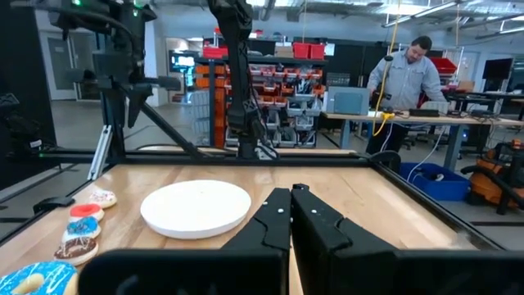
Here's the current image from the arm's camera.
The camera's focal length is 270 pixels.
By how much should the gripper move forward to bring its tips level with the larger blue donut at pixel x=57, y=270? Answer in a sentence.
It's 13.4 centimeters.
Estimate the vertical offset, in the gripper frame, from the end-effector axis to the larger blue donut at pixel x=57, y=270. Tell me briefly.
A correction of 17.9 centimeters down.
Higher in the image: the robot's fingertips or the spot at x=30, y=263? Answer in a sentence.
The robot's fingertips are higher in the image.
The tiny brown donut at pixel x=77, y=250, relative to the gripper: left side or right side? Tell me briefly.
Confirmed: left.
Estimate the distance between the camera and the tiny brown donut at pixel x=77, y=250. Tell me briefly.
Approximately 35.2 centimeters.
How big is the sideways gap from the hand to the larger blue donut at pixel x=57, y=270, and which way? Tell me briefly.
24.6 centimeters to the left, more or less.
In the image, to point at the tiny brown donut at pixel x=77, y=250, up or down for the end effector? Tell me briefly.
Down in the wrist-cam view.
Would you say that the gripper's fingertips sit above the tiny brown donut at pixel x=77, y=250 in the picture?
Yes.
